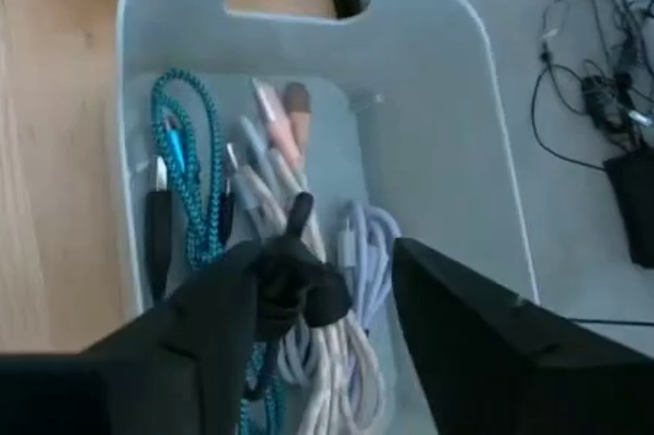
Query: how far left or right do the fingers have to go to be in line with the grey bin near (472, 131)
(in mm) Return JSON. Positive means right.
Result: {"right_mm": 66}
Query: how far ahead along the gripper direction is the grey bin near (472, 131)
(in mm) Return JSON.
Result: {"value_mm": 85}
